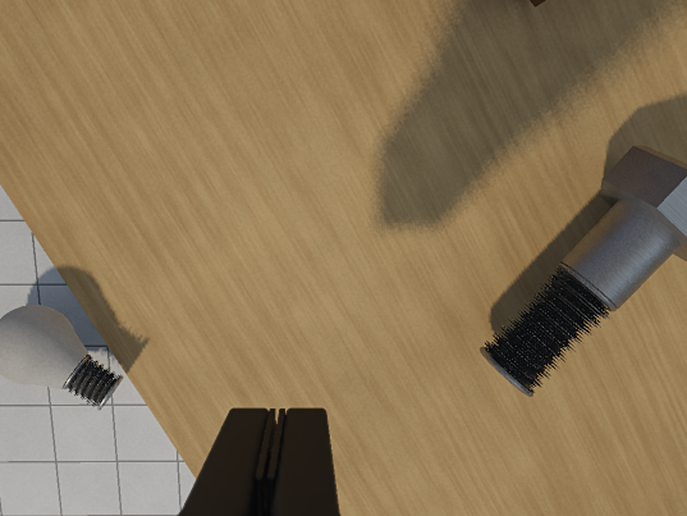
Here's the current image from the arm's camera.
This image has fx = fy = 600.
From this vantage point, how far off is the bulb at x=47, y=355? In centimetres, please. 16.2
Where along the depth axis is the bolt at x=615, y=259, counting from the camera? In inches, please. 6.2
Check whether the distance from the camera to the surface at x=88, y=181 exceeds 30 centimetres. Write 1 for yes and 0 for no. 0
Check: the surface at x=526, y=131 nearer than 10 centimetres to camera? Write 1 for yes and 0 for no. 0
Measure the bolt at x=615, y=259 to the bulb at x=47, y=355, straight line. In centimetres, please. 15.2
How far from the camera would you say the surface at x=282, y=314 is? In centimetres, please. 18.2
